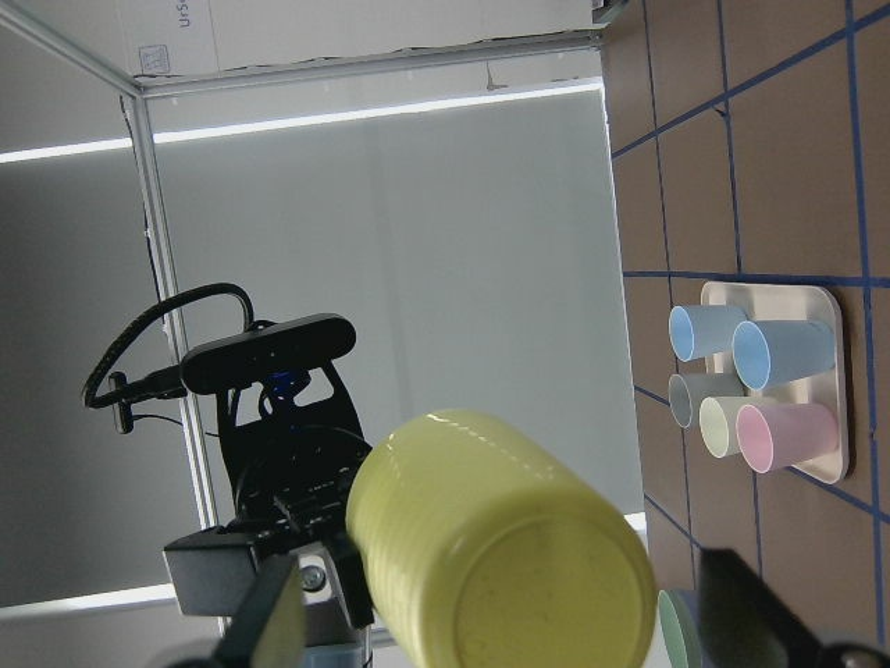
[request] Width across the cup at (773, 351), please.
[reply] Around 6.6cm.
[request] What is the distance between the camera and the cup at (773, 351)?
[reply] Around 67.4cm.
